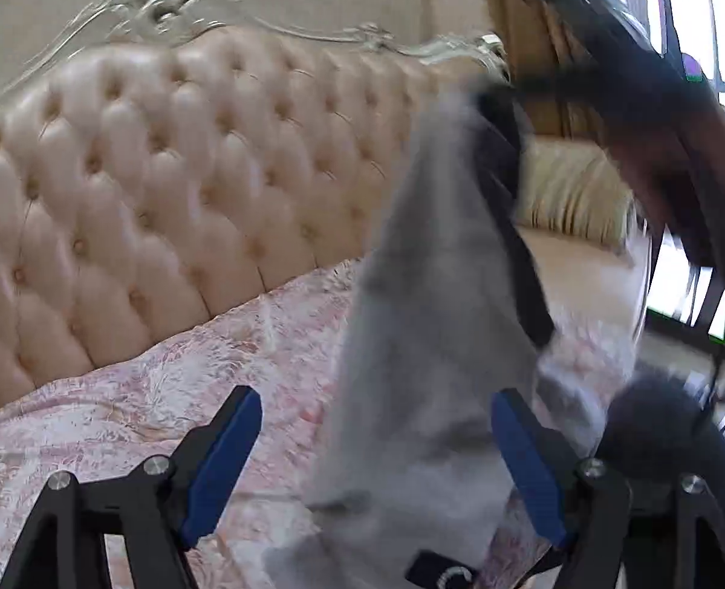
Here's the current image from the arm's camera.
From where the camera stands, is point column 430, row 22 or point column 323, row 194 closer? Point column 323, row 194 is the nearer one.
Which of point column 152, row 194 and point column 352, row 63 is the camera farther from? Point column 352, row 63 sits farther back.
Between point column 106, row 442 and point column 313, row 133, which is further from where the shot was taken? It's point column 313, row 133.
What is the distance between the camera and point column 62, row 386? 48.0cm or so.
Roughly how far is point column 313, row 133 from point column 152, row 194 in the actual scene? Around 38.3cm, point to point.
